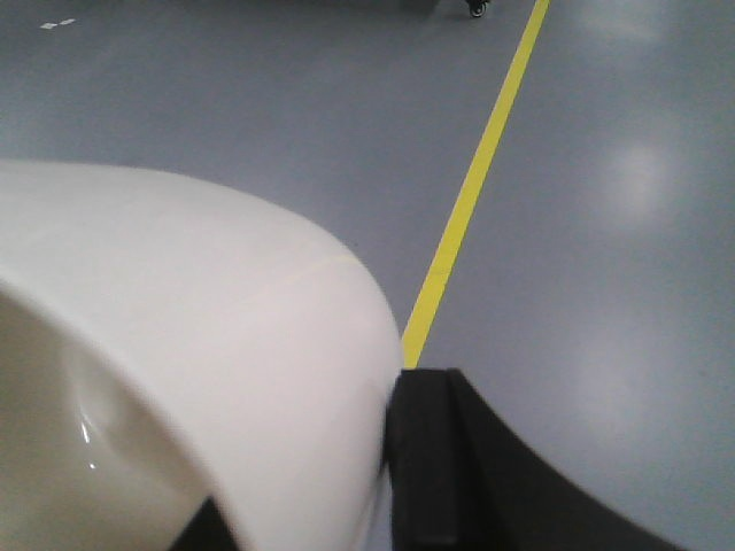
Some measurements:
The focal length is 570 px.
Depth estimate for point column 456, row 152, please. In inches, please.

around 67.9 inches

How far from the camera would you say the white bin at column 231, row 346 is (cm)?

around 8.9 centimetres

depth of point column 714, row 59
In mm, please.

around 1958 millimetres

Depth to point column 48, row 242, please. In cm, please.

around 8.2 centimetres

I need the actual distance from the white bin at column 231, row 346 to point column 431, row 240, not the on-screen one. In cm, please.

around 141.7 centimetres

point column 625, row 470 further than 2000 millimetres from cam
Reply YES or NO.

NO

